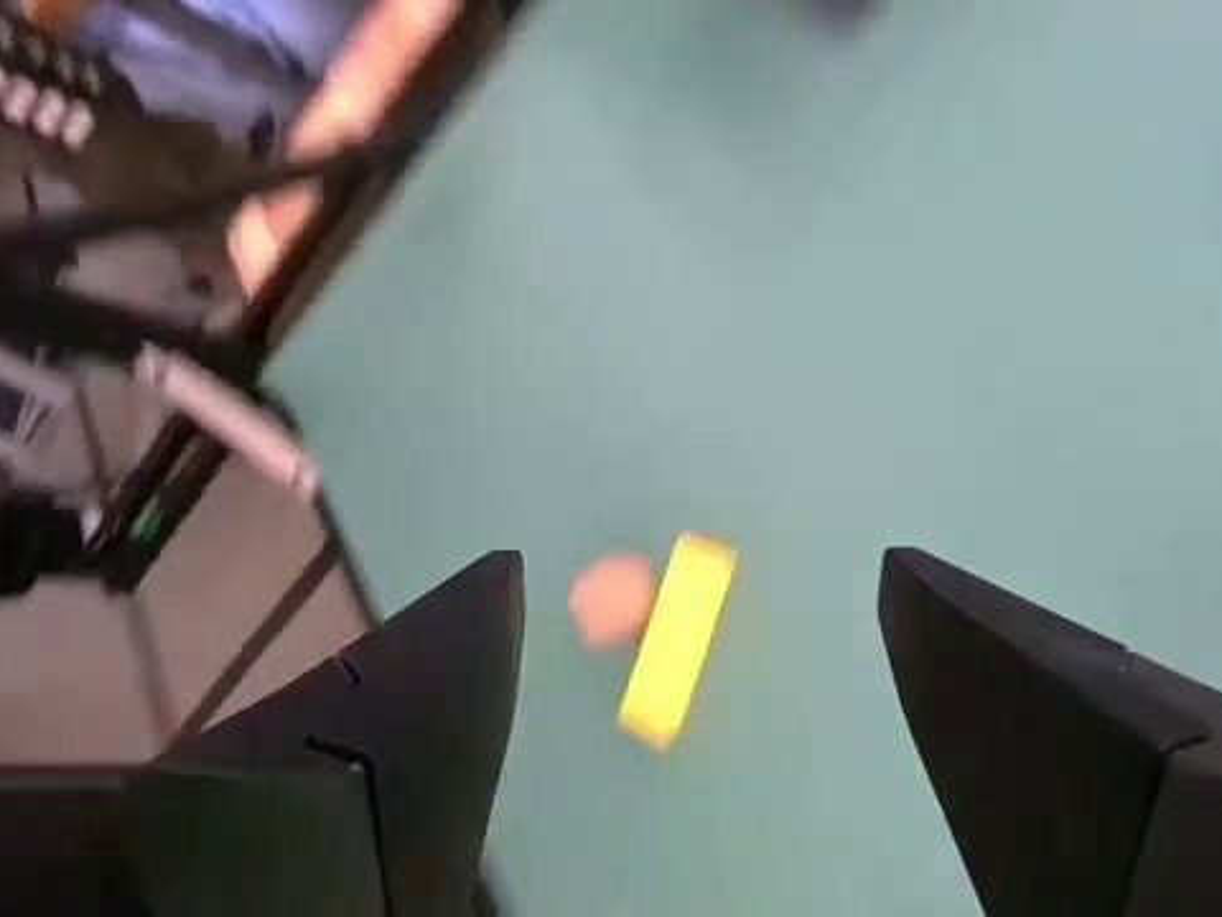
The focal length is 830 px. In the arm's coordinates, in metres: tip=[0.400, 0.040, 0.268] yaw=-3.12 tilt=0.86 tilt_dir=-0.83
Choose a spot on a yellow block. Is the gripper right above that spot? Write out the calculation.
Yellow block: at (696, 576)
Where the gripper would land: (1098, 642)
Error right in the picture ≈ -0.167 m
Error up in the picture ≈ 0.035 m
Picture right, in the arm's axes = (cos(yaw), sin(yaw)) = (cos(-3.12), sin(-3.12)) = (-1.000, -0.022)
Picture up, in the arm's axes = (-sin(yaw), cos(yaw)) = (0.022, -1.000)
Move = error right × picture right + error up × picture up = -0.167 × (-1.000, -0.022) + 0.035 × (0.022, -1.000) = (0.168, -0.031) m
Goal = tip + move = (0.400, 0.040) + (0.168, -0.031) = (0.568, 0.009) m
Length of the move = √(0.168² + (-0.031)²) = 0.171 m
Lined up (within 0.02 m)? 0.171 ≥ 0.02, so no
